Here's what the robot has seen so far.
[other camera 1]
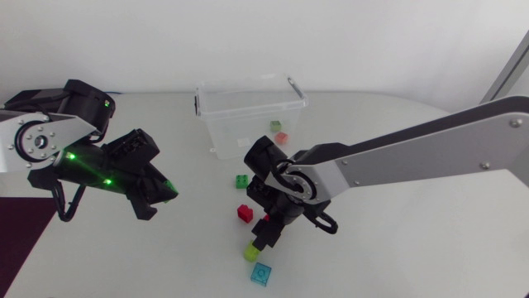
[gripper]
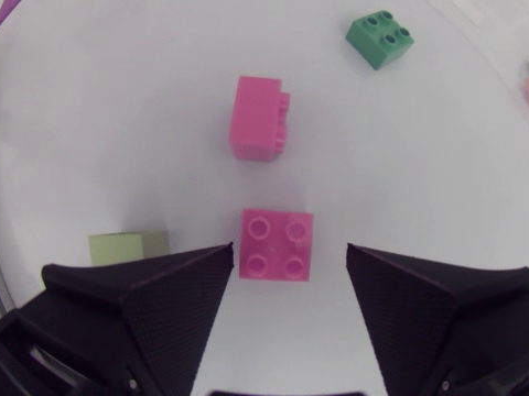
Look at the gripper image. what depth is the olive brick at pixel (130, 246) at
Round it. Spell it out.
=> three inches
